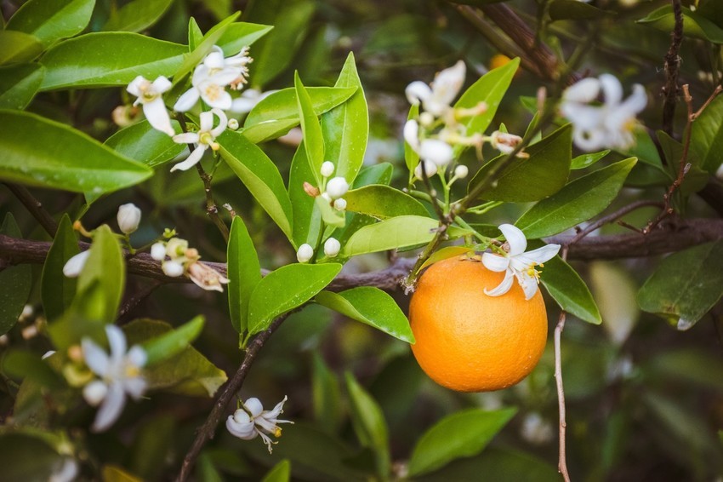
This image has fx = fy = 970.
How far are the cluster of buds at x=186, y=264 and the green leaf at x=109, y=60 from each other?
12.6 cm
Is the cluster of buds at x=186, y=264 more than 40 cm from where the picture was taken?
yes
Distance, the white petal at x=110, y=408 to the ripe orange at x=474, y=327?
19.3 cm
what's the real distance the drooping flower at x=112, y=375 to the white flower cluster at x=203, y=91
16.1 cm
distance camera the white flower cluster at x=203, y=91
48.6 cm
